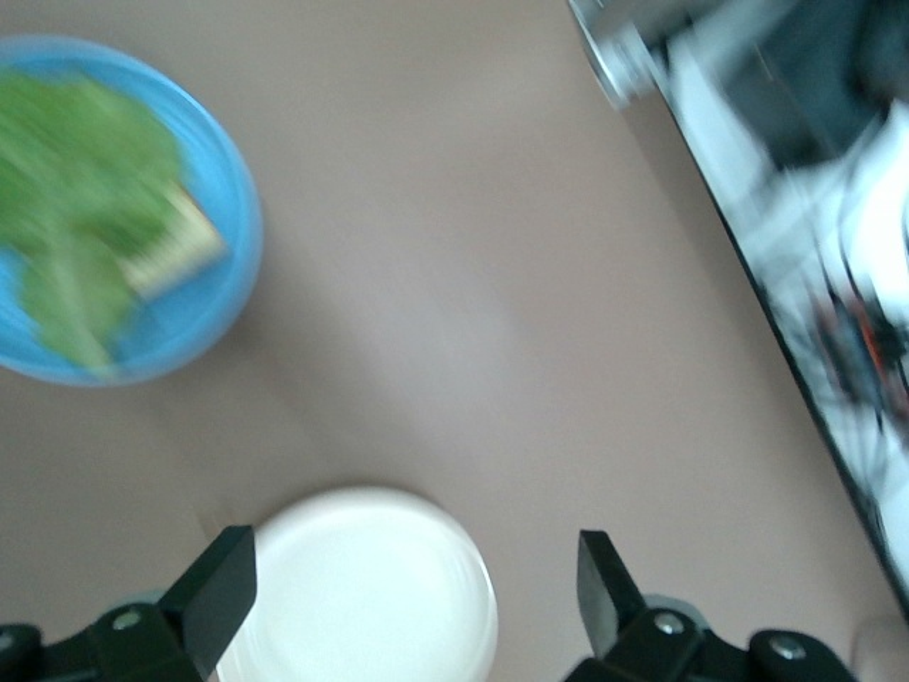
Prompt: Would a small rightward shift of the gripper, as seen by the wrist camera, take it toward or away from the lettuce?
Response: Away from

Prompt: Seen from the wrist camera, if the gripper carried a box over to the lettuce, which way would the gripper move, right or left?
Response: Left

